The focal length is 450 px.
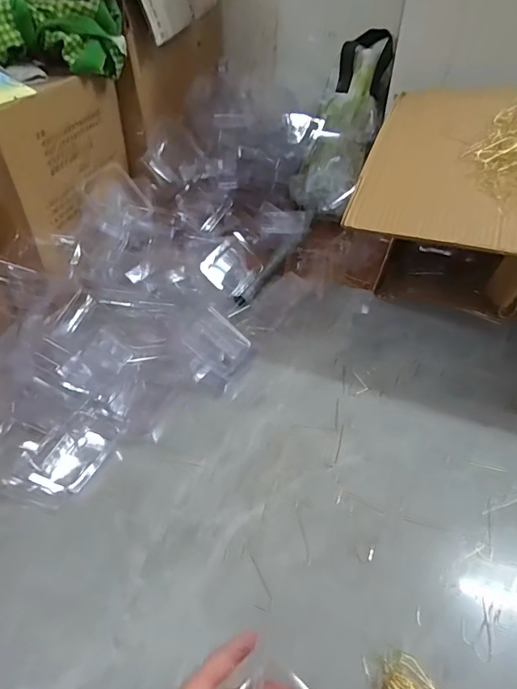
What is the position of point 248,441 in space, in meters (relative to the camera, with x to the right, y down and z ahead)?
(-0.011, 0.107, 0.492)

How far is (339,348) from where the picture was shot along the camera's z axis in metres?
0.609

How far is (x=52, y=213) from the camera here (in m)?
0.593

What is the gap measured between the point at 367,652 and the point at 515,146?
57.9 centimetres

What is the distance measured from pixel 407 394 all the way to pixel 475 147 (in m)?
0.329

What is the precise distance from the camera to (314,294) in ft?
2.229

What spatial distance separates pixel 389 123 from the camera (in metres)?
0.631

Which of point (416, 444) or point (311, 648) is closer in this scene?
point (311, 648)

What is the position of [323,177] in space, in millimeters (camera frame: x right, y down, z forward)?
(120, -310, 832)

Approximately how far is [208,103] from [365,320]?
48.8 centimetres

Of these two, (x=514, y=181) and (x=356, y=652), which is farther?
(x=514, y=181)

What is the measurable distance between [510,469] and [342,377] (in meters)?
0.206

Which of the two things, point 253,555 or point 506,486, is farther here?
point 506,486

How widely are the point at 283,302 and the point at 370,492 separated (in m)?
0.312

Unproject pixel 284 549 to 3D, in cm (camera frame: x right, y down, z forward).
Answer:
(2.4, 18.6, 40.6)

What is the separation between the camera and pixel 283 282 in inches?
27.43

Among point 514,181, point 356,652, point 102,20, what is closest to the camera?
point 356,652

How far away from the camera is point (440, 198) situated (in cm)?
51.6

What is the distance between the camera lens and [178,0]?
718 mm

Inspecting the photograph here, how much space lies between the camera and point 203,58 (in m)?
0.856

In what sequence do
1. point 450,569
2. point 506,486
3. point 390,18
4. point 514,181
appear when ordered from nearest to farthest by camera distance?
point 450,569
point 506,486
point 514,181
point 390,18

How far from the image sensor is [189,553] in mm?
404

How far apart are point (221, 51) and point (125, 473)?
34.67 inches
